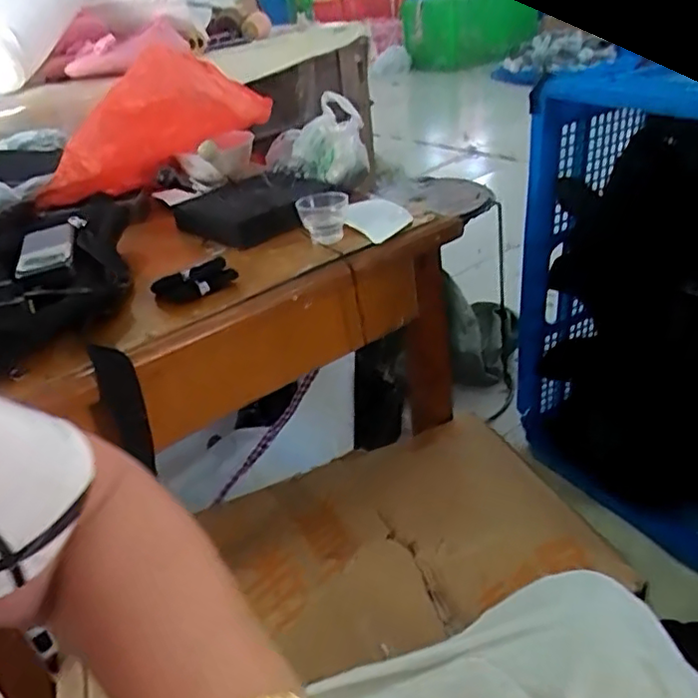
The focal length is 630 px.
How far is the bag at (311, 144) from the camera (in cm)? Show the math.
Opposite edges: (265, 159), (368, 159)
True size ≈ 13.1 cm
Size in pixels = 368 - 265 = 103 px
Depth = focal length · true size / size in pixels = 630 · 13.1 / 103 = 80.1 cm
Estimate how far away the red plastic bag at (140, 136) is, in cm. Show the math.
Opposite edges: (36, 206), (250, 89)
True size ≈ 32.7 cm
Size in pixels = √((250 - 36)² + (206 - 89)²) = 244 px
Depth = focal length · true size / size in pixels = 630 · 32.7 / 244 = 84.4 cm
